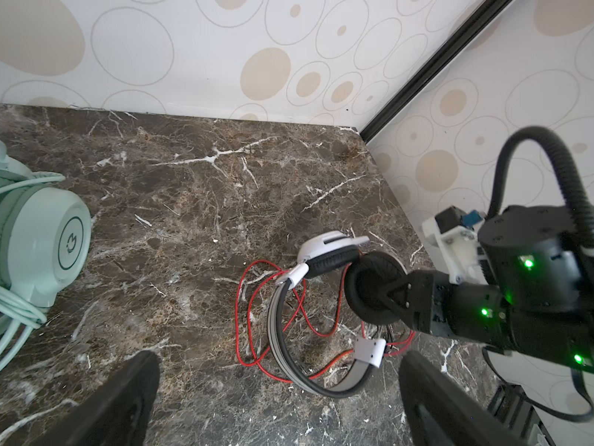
Along the viewing direction, how far away is the mint-green headphones near (52, 247)?
Options: 32.8 cm | 20.4 cm
20.4 cm

In this picture, how far from the camera is pixel (514, 382)?
Options: 30.1 cm | 64.2 cm
64.2 cm

does the camera sit more than 200 cm from pixel (342, 139)
Options: No | Yes
No

Say how much deeper pixel (56, 60) sits than pixel (5, 229).
Options: 11.6 cm | 5.5 cm | 2.6 cm | 1.3 cm
11.6 cm

How far away from the viewer does pixel (218, 195) sit?
Options: 42.0 cm | 20.2 cm | 9.7 cm | 4.7 cm
42.0 cm

How much distance separates the camera from pixel (291, 127)?
Options: 61.0 cm | 160.3 cm | 98.9 cm | 259.8 cm
61.0 cm

Give the depth of pixel (535, 159) relative to the camera.
Options: 28.4 cm | 56.9 cm | 14.2 cm | 113.9 cm
56.9 cm

how far is pixel (514, 382) from the mint-green headphones near (52, 247) in real life
Options: 165.5 cm | 91.9 cm
91.9 cm

